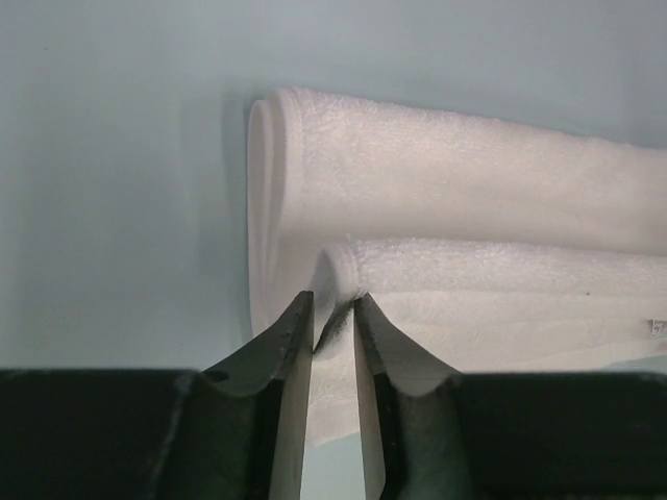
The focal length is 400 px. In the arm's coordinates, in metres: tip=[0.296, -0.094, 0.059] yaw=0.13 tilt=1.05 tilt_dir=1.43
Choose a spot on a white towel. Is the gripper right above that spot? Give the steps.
White towel: at (490, 306)
Spot straight below the gripper: (335, 301)
Error right in the picture ≈ 0.090 m
Error up in the picture ≈ -0.005 m
Picture right, in the arm's axes = (cos(yaw), sin(yaw)) = (cos(0.13), sin(0.13)) = (0.992, 0.130)
Picture up, in the arm's axes = (-sin(yaw), cos(yaw)) = (-0.130, 0.992)
Move = error right × picture right + error up × picture up = 0.090 × (0.992, 0.130) + (-0.005) × (-0.130, 0.992) = (0.090, 0.007) m
Target = tip + move = (0.296, -0.094) + (0.090, 0.007) = (0.386, -0.087) m
Distance to move = √(0.090² + 0.007²) = 0.090 m
Lined up (within 0.02 m)? 0.090 ≥ 0.02, so no
